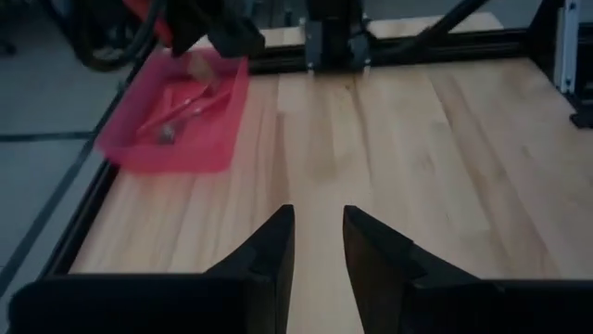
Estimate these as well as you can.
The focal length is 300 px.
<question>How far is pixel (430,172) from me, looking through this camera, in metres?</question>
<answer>0.418 m</answer>
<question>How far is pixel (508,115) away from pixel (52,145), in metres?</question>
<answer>2.253 m</answer>
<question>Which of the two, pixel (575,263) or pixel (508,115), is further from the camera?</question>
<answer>Pixel (508,115)</answer>
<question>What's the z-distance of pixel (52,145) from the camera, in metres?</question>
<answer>1.795 m</answer>
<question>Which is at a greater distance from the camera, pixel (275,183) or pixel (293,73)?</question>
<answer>Pixel (293,73)</answer>
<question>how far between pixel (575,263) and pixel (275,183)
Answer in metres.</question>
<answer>0.361 m</answer>
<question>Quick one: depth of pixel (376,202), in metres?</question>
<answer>0.394 m</answer>
